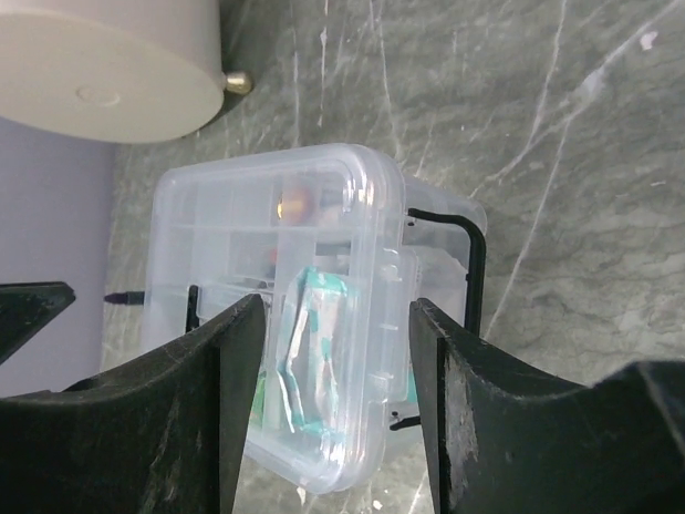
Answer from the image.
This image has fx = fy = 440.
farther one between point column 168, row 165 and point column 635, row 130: point column 168, row 165
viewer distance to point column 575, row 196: 25.5 centimetres
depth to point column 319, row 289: 22.0 centimetres
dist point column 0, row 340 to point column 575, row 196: 34.9 centimetres
